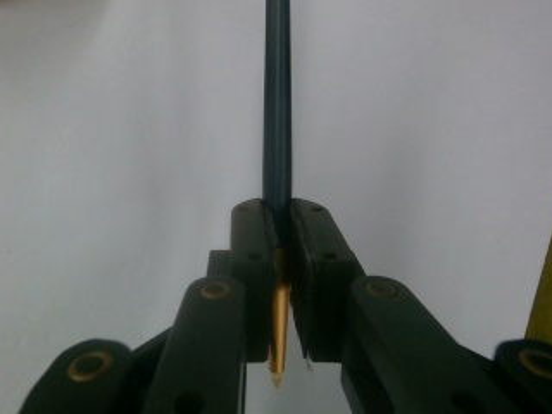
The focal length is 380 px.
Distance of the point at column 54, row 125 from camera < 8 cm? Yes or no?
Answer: no
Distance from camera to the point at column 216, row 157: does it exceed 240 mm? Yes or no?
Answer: no
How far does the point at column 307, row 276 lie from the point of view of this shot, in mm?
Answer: About 76 mm from the camera.
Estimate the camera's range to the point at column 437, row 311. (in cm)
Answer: Looks like 16.5 cm.
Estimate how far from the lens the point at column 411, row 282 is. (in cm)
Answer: 16.4 cm, roughly.
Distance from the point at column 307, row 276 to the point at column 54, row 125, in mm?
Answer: That's roughly 123 mm.
